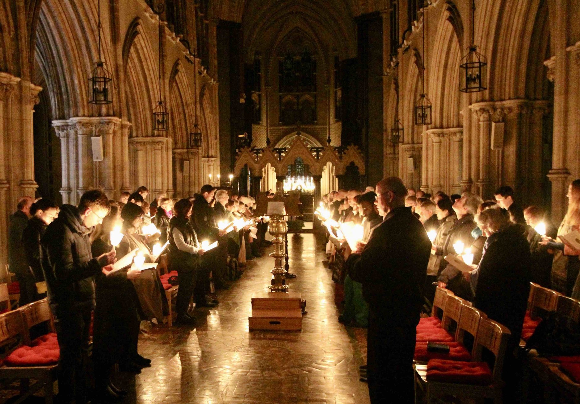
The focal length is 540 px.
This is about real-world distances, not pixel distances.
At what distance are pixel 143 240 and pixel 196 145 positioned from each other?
15.3 metres

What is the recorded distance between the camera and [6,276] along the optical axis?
8.40 m

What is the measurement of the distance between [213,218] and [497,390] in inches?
251

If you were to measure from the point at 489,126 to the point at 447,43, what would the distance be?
388 centimetres

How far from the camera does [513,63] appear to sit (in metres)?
10.6

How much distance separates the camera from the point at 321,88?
39.0m

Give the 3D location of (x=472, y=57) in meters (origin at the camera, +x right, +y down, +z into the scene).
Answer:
(3.34, -2.64, 9.86)

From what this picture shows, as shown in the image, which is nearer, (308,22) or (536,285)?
(536,285)

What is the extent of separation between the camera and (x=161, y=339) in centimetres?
666

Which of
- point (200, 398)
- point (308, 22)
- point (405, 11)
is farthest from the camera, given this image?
point (308, 22)

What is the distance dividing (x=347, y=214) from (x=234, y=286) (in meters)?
2.71

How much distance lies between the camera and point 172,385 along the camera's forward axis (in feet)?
16.6

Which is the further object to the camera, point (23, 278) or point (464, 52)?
point (464, 52)

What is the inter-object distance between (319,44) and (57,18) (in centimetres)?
2776

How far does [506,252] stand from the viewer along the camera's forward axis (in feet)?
13.9

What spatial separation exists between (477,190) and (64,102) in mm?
9793

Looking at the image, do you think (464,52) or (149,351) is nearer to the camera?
(149,351)

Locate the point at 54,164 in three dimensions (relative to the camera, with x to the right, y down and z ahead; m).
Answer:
(-8.48, -1.36, 19.45)

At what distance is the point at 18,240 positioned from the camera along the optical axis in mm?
7238

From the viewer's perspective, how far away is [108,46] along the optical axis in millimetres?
13133

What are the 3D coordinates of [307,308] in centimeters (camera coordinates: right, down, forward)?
(27, 164, 828)

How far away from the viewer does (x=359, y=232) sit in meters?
5.09

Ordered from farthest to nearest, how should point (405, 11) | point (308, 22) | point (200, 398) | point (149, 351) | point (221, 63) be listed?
point (308, 22) > point (221, 63) > point (405, 11) > point (149, 351) > point (200, 398)
